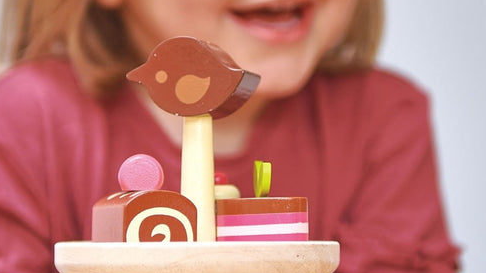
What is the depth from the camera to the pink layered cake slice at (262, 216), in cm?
125.9
